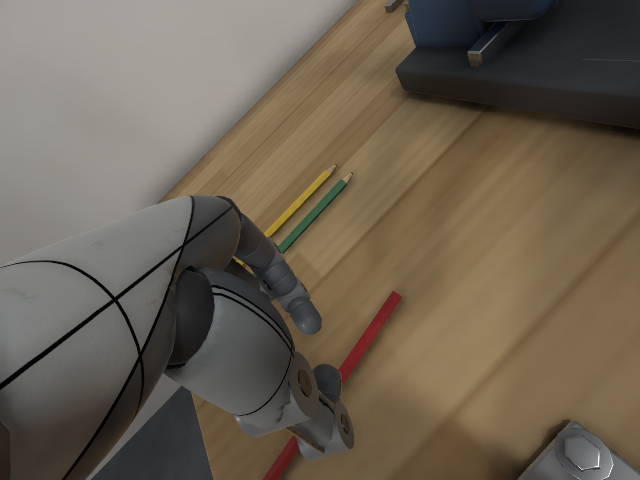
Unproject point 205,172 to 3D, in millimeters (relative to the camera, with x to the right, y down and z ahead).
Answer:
(-170, -100, 495)

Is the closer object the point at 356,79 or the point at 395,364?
the point at 395,364

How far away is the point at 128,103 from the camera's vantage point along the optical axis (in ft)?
1.51

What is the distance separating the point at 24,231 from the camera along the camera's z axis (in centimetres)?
46.8

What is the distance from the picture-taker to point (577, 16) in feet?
0.72

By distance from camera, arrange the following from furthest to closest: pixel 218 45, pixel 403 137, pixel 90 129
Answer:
1. pixel 218 45
2. pixel 90 129
3. pixel 403 137

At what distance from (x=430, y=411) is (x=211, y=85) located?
510mm

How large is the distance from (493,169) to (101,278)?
0.23 m

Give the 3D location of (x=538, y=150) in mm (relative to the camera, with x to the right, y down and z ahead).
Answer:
(140, -58, 214)

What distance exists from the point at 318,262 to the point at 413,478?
151mm

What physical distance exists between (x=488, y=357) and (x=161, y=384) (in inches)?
28.76

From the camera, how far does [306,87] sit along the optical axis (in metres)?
0.47

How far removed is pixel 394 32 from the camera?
0.41m

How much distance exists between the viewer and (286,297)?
0.608 ft

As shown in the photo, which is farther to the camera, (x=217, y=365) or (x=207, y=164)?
(x=207, y=164)

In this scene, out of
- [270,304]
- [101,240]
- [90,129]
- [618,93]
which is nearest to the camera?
[101,240]

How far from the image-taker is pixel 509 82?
0.727ft

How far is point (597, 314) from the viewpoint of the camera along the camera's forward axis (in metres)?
0.15

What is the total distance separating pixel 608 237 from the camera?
166mm

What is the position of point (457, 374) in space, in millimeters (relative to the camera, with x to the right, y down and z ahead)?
(70, 68, 169)

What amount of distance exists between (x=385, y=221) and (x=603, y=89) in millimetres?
143

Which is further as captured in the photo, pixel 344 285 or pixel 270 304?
pixel 344 285

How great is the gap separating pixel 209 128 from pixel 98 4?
189mm
